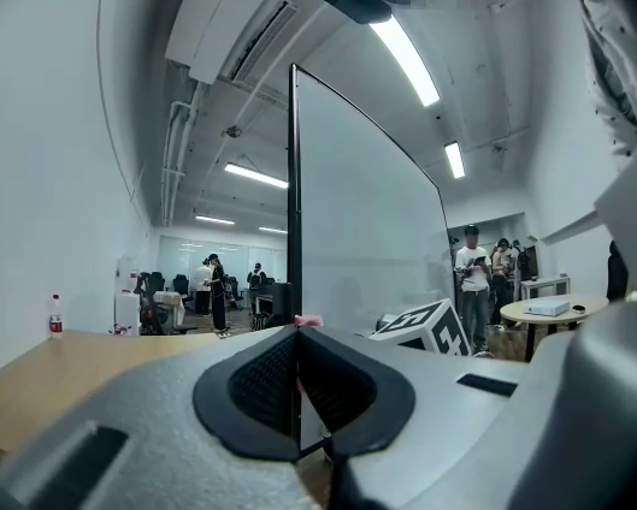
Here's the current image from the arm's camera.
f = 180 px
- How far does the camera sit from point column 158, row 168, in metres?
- Point column 158, row 168 sits 2.623 metres from the camera.
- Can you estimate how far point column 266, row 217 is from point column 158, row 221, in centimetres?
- The actual distance between point column 158, row 221 and point column 266, row 217 is close to 298.4 centimetres.
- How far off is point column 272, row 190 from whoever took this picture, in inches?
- From where the picture was taken, point column 272, row 190 is about 179.6 inches away.
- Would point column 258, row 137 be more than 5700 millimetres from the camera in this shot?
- no
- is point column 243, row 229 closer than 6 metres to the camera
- yes
